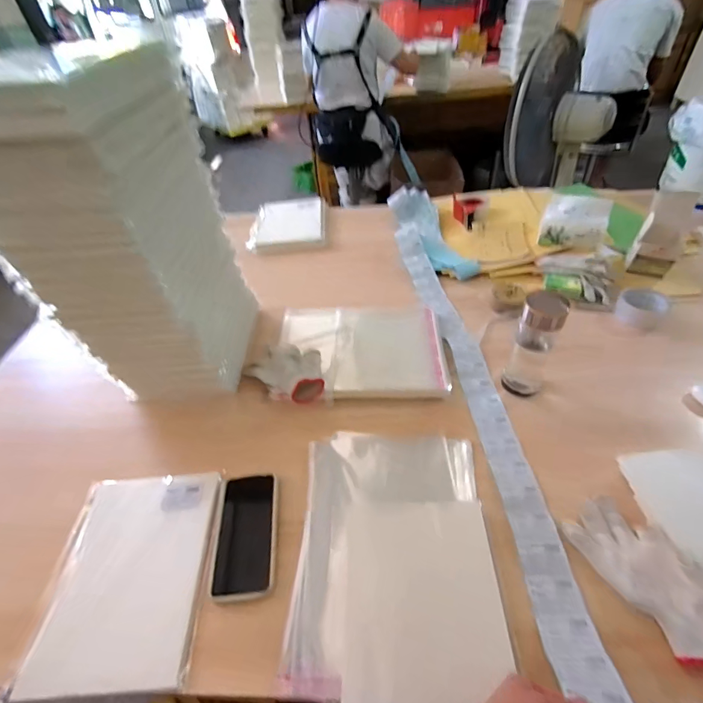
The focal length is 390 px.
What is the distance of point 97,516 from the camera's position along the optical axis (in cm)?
55.9

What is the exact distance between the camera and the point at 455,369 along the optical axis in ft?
2.39

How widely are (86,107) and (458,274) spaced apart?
29.74 inches

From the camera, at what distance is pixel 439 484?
0.57 meters

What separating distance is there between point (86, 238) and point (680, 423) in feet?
3.18

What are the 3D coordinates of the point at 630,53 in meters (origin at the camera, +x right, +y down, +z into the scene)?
(1.364, -1.458, 1.888)

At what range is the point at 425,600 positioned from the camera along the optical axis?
472 mm

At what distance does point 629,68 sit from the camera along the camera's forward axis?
6.164ft

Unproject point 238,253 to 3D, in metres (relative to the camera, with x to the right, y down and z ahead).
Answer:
(-0.306, -0.266, 1.048)

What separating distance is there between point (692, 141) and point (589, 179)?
5.229 ft

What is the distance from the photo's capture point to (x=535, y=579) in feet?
1.59

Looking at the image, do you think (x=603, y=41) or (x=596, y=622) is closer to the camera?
(x=596, y=622)

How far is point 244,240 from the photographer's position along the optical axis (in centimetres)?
115.3

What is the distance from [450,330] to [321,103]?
1.68 metres

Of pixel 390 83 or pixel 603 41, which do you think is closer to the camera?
pixel 603 41

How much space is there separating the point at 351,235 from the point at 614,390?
2.597 ft

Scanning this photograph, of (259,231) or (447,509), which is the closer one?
(447,509)

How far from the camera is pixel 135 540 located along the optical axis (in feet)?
1.81

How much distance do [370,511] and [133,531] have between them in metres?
0.34

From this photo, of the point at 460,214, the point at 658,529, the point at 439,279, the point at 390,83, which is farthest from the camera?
the point at 390,83

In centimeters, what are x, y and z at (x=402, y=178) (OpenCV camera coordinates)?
(33.5, -112.5, 251.1)

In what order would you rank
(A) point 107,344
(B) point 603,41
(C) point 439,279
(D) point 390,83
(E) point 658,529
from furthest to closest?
(D) point 390,83 → (B) point 603,41 → (C) point 439,279 → (A) point 107,344 → (E) point 658,529

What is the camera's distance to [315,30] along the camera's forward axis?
179.4 centimetres
